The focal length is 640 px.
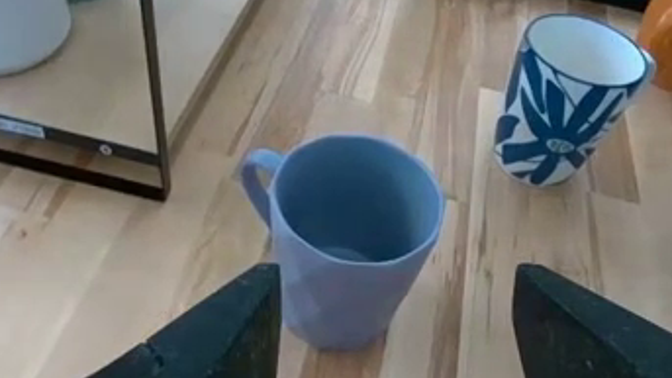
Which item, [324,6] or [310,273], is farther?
[324,6]

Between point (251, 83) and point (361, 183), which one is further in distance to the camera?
point (251, 83)

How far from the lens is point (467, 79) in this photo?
567mm

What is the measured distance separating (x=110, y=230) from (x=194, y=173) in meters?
0.072

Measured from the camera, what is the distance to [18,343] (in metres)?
0.347

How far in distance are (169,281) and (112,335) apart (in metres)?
0.046

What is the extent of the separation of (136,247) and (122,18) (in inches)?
7.48

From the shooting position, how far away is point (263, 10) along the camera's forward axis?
1.959 feet

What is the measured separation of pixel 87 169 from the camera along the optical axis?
1.425ft

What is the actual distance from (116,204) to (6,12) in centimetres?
13.4

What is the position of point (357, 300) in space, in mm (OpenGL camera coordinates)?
(11, -56, -319)

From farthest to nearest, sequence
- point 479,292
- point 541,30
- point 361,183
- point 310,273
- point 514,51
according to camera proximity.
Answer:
point 514,51, point 541,30, point 479,292, point 361,183, point 310,273

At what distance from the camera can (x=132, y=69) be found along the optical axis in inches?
17.47

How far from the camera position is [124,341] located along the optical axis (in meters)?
0.357

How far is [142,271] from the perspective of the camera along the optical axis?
1.276 feet

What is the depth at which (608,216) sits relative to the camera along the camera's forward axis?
472 mm

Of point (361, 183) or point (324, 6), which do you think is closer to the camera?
point (361, 183)

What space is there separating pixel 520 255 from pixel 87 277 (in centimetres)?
28.1

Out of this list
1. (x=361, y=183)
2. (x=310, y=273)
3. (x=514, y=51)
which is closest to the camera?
(x=310, y=273)

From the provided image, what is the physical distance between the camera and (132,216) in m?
0.416

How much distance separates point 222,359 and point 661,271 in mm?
445

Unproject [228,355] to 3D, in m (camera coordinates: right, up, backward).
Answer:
(-0.012, -0.019, -0.072)

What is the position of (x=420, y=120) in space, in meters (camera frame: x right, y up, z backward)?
(0.069, 0.056, -0.520)
